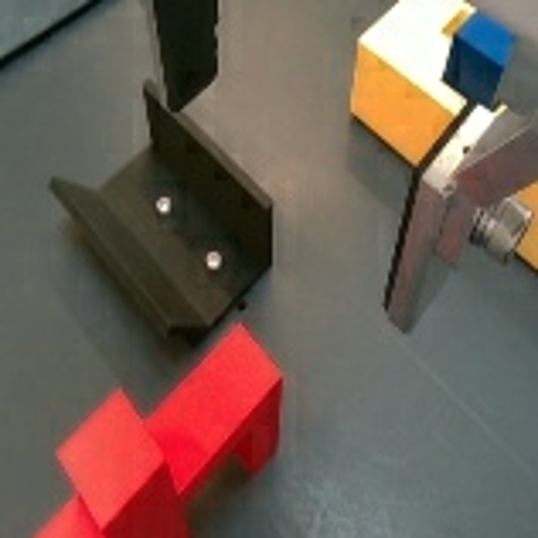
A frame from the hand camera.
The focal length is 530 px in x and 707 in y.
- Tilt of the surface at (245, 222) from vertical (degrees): 1 degree
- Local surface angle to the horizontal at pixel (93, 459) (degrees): 1 degree
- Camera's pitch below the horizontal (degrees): 54 degrees
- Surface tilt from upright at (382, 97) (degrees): 0 degrees
